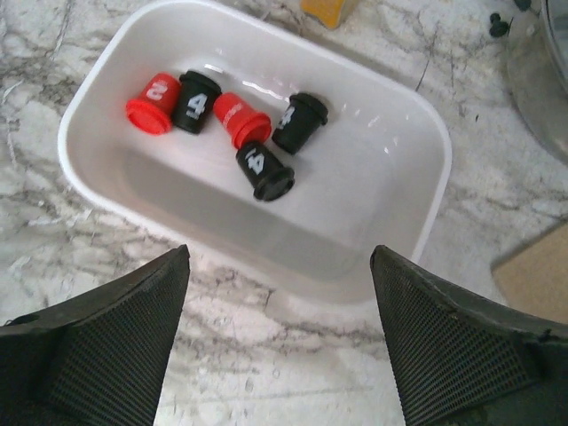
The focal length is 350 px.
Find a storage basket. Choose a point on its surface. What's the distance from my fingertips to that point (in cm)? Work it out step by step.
Where the fingertips would meet: pixel (272, 257), depth ≈ 14.9 cm
Storage basket: pixel (363, 177), depth ≈ 29.3 cm
Ahead = object depth − fingertip depth = 29.3 − 14.9 = 14.4 cm
Right of the fingertips ≈ 7.1 cm
Down from the fingertips ≈ -4.9 cm
Straight-line distance = √(ahead² + right² + down²) = √(14.4² + 7.1² + (-4.9)²) = 16.8 cm
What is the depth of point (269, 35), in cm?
24.5
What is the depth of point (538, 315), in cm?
27.8
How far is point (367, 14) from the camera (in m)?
0.330
